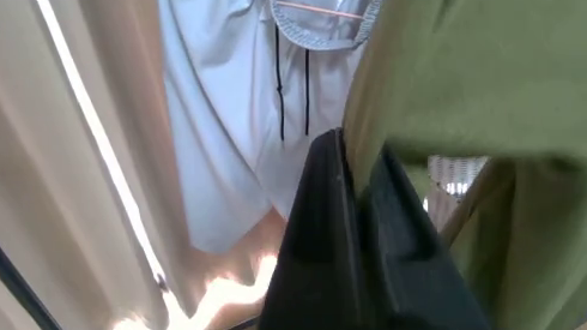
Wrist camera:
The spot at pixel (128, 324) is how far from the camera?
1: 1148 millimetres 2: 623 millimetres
1: 1148 millimetres
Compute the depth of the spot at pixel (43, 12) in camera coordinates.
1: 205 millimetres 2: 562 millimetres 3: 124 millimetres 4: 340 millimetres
2: 562 millimetres
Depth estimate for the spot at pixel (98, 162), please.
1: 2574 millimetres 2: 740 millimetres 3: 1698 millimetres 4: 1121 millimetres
2: 740 millimetres
